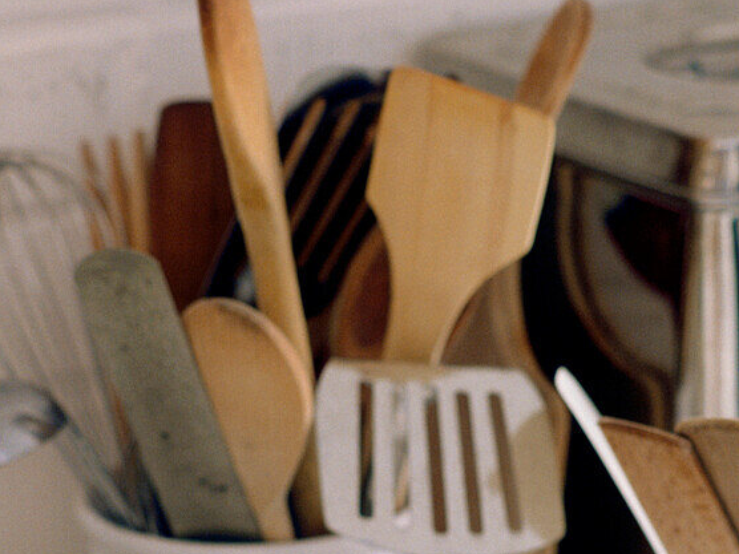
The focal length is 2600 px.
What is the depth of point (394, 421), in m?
0.915
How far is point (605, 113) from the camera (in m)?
1.047
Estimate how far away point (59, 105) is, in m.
1.040
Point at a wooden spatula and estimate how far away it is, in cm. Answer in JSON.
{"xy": [254, 161], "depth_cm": 89.3}
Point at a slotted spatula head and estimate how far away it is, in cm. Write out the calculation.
Pixel: (439, 461)
Opposite edges: (315, 427), (558, 494)
Size in pixels = √((558 − 315)² + (494 − 427)²) = 252 px
Real size ≈ 8.9 cm
Depth = focal length × real size / size in pixels = 2600 × 8.9 / 252 = 91.8 cm
